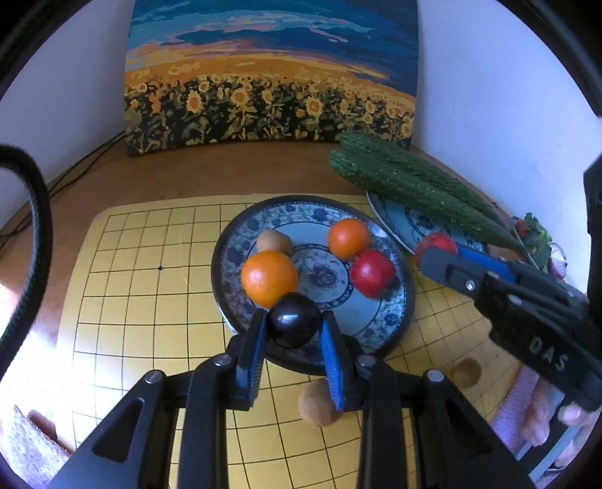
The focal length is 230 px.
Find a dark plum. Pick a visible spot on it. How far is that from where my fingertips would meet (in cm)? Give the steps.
Where the fingertips would meet: pixel (291, 317), depth ≈ 13.1 cm
Dark plum: pixel (292, 320), depth ≈ 10.7 cm
Forward = object depth − fingertip depth = 10.7 − 13.1 = -2.4 cm
Right of the fingertips ≈ 0.1 cm
Down from the fingertips ≈ -0.5 cm
Straight-line distance = √(forward² + right² + down²) = √((-2.4)² + 0.1² + (-0.5)²) = 2.5 cm
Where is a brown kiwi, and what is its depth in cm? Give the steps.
Position in the image: (274, 242)
Edge pixels: (256, 239), (292, 243)
Apparent size = √((292 − 256)² + (243 − 239)²) = 36 px
Physical size ≈ 2.5 cm
Depth = focal length × physical size / apparent size = 230 × 2.5 / 36 = 16.0 cm
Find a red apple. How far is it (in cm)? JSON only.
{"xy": [371, 272], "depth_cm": 14.1}
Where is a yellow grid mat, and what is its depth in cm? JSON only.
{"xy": [151, 301], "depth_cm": 13.6}
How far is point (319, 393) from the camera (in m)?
0.101
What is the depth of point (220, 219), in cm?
19.1
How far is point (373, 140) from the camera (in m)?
0.226
